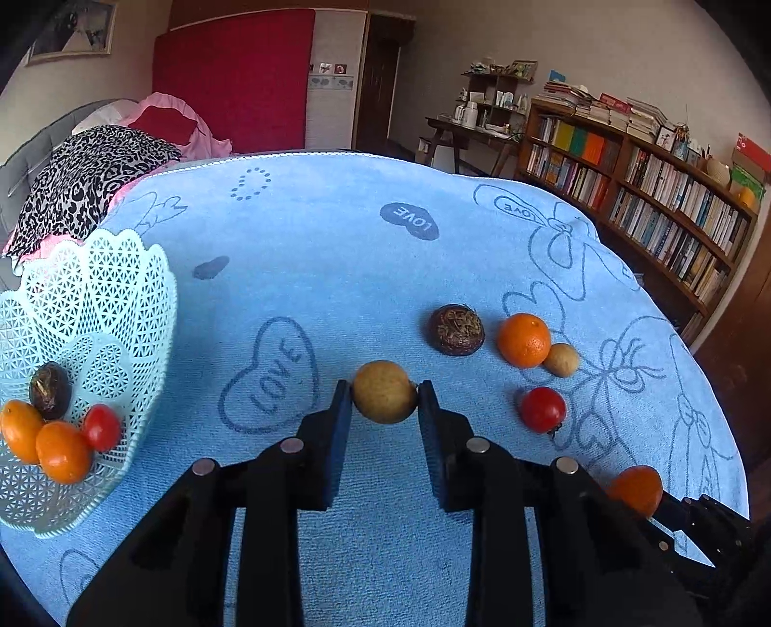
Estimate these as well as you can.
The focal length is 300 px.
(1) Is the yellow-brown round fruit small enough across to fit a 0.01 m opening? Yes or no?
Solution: No
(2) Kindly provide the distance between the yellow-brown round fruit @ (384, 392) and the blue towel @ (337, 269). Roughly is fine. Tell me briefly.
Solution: The distance is about 0.15 m.
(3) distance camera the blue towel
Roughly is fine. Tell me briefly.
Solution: Maybe 0.24 m.
